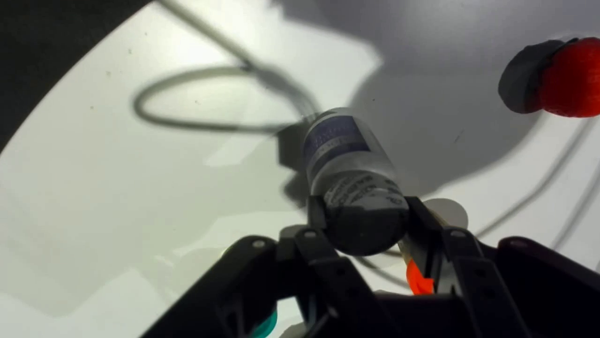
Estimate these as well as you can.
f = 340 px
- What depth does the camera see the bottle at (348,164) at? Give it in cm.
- Approximately 16.0 cm
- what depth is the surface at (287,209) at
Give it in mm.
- Approximately 251 mm
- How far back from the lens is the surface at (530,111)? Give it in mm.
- Approximately 232 mm
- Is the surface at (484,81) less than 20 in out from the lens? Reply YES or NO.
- YES
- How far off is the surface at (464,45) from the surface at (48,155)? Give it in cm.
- Approximately 27.4 cm
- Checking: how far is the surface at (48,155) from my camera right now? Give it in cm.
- Approximately 22.5 cm
